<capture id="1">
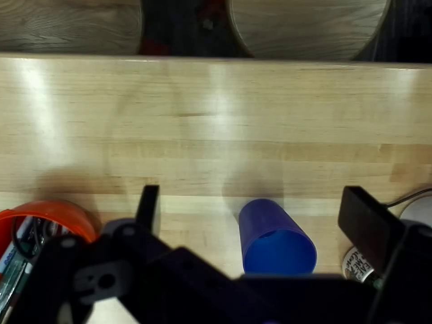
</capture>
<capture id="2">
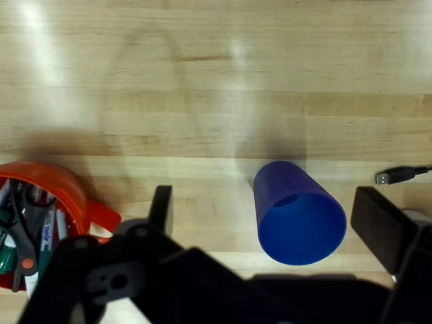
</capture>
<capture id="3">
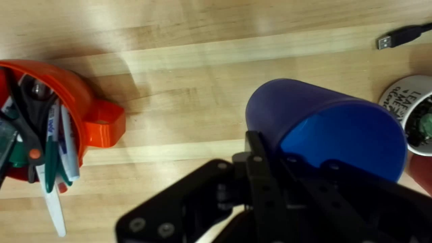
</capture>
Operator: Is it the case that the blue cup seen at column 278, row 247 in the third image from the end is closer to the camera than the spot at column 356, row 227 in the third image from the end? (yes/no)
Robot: No
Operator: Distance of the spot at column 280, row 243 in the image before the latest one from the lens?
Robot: About 13.7 inches
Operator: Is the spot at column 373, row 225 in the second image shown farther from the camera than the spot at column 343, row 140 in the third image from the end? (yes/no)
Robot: No
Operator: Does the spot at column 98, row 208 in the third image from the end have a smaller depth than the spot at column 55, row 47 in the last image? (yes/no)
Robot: No
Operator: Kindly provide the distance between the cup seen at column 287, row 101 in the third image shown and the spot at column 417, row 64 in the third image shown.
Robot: About 9.1 inches
